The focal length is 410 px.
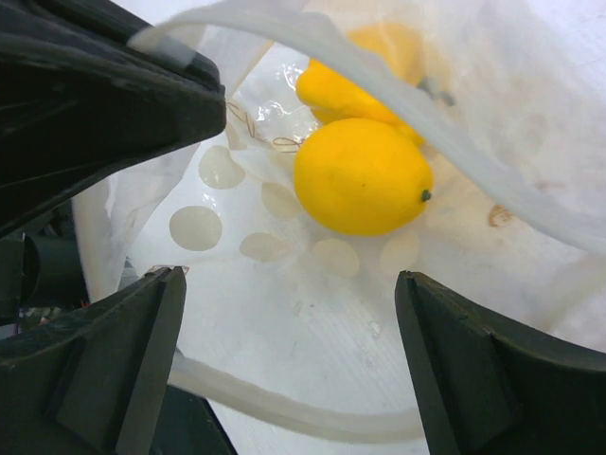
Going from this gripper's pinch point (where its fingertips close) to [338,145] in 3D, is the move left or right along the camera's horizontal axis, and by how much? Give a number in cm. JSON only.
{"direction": "right", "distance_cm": 2.4}

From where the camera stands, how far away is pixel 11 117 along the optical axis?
0.221 ft

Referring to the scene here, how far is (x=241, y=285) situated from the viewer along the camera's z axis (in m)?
0.328

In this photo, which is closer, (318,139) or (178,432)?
(318,139)

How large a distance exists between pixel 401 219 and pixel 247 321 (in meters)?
0.158

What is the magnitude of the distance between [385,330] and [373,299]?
23 millimetres

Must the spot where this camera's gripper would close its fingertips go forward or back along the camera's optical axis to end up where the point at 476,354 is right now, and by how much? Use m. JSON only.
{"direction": "back", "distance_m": 0.063}

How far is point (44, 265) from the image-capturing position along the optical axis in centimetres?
32.5

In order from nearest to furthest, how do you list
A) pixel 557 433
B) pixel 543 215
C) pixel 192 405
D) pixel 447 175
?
pixel 557 433 < pixel 543 215 < pixel 447 175 < pixel 192 405

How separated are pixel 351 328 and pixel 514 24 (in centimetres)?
23.5

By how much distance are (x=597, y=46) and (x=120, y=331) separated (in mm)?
309

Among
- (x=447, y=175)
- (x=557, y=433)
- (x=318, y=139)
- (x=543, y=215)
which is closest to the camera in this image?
(x=557, y=433)

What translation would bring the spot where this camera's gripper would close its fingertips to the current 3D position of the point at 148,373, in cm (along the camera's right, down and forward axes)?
(-3.8, 2.3, -3.5)

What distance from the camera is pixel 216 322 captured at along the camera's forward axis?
1.092ft

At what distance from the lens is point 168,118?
0.088 meters

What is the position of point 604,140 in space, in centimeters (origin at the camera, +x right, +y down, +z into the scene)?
(18.3, -5.2, 24.9)

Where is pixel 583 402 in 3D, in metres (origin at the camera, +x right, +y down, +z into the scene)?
(0.038, 0.023, 0.055)

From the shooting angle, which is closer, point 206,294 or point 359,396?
point 359,396

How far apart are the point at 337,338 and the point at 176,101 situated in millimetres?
241

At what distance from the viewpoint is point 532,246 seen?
256 mm

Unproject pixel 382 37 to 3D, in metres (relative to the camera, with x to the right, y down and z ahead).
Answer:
(0.059, -0.141, 0.305)

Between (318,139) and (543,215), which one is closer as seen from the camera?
(318,139)

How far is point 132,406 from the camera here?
0.339ft

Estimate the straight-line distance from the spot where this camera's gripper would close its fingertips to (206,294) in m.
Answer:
0.207

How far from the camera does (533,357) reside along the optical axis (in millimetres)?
69

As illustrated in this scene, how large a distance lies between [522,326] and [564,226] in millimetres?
196

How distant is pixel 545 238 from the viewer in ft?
0.834
